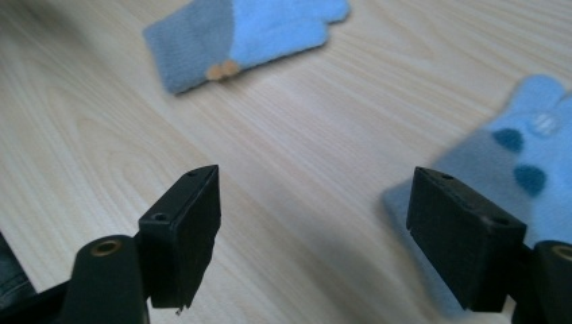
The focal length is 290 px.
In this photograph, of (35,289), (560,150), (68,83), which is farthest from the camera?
(68,83)

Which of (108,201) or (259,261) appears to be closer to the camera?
(259,261)

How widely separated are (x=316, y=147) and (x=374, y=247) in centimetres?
5.8

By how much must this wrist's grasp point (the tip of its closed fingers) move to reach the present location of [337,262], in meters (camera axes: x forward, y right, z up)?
(0.023, 0.015, -0.040)

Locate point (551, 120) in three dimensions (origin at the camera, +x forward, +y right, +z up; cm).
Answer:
(13.5, 12.3, 1.9)

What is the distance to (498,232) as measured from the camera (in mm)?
61

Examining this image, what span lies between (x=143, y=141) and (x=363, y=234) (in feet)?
0.444

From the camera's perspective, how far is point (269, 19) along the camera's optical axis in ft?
0.612

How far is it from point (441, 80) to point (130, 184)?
18.5 centimetres

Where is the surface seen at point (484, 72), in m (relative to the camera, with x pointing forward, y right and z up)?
(0.164, 0.112, 0.050)

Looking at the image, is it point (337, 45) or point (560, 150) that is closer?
point (560, 150)

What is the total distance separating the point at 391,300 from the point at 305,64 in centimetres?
13.7

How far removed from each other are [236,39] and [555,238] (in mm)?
186

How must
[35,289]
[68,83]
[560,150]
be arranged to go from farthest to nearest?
[68,83]
[35,289]
[560,150]

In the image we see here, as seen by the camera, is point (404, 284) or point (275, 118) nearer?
point (404, 284)

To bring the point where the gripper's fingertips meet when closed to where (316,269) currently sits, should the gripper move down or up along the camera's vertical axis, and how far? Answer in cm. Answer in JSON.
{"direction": "down", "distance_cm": 4.3}

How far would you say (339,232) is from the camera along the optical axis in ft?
0.460

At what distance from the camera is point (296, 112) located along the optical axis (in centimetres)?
16.9

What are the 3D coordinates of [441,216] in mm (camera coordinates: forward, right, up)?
(77, 41, -14)

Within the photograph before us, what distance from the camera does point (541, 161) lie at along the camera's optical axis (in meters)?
0.125

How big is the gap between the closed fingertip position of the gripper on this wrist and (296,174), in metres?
0.042

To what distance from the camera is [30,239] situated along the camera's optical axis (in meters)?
0.159

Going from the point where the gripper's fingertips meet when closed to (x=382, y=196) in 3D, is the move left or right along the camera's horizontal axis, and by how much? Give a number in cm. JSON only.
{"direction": "right", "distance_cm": 3.9}

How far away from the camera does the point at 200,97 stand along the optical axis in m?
0.182

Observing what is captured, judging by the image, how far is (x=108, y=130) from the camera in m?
0.181

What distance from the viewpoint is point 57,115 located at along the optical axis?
7.52 inches

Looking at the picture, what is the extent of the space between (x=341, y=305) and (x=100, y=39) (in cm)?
23.8
